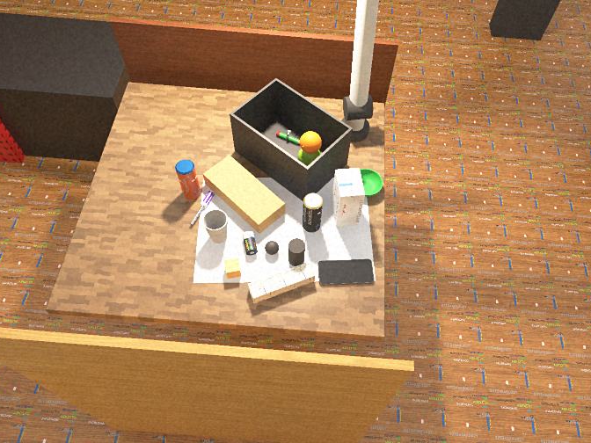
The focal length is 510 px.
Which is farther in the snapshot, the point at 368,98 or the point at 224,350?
the point at 368,98

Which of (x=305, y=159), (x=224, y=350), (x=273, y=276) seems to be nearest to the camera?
(x=224, y=350)

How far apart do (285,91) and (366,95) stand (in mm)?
248

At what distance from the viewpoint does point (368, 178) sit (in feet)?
5.189

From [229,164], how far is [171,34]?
48.2 cm

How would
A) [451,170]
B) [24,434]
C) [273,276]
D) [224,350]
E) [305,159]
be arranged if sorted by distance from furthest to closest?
1. [451,170]
2. [24,434]
3. [305,159]
4. [273,276]
5. [224,350]

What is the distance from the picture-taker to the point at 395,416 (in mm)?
2000

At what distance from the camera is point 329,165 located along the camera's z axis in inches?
59.26

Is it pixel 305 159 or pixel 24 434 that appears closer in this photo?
pixel 305 159

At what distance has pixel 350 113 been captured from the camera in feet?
5.126

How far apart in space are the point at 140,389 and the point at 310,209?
64.2 centimetres

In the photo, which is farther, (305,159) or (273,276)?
(305,159)

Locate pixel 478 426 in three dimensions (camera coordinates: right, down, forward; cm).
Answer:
(71.9, 80.5, 198.0)

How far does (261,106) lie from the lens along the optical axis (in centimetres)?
159.4

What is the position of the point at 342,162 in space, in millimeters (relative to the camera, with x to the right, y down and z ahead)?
(145, -184, 1575)

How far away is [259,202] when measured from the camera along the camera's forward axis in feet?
4.846

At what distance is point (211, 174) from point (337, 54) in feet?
1.865

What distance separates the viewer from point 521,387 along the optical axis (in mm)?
2059

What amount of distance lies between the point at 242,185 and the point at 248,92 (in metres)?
0.433

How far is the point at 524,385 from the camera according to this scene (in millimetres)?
2063

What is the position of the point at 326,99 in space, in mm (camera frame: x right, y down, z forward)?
(108, -421, 1762)

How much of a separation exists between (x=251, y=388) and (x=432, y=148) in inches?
73.48

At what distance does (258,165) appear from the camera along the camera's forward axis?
1.595m
